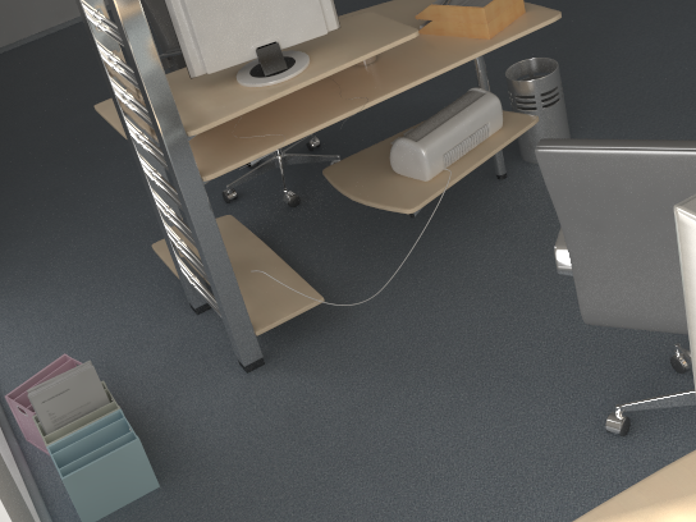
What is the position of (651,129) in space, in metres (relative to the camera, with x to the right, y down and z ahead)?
(1.22, -0.53, 4.55)

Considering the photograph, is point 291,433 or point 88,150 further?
point 88,150

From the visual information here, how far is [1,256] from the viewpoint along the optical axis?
4990 mm

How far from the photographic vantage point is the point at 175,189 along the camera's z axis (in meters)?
3.74

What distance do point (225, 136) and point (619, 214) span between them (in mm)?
1556

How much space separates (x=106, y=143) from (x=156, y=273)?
4.82 feet

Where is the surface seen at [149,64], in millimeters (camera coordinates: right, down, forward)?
(-576, -568, 3245)

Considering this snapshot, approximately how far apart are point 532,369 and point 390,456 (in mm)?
527

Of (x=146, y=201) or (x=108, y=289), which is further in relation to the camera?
(x=146, y=201)

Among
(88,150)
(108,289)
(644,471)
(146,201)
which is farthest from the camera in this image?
(88,150)

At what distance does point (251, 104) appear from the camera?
136 inches

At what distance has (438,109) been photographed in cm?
518

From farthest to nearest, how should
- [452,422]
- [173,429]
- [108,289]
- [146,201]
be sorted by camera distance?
[146,201]
[108,289]
[173,429]
[452,422]

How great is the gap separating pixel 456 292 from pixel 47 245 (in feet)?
6.55

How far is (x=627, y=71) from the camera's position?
5038 mm

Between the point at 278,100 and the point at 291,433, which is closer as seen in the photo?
the point at 291,433

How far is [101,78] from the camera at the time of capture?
6613 millimetres

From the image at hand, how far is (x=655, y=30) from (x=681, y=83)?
0.62 meters

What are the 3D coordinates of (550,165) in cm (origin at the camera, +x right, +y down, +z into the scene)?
(44, -21, 249)

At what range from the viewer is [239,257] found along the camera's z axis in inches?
166

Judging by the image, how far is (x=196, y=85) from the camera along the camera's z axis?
369 centimetres

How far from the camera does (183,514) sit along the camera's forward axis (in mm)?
3325

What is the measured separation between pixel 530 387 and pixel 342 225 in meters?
1.31
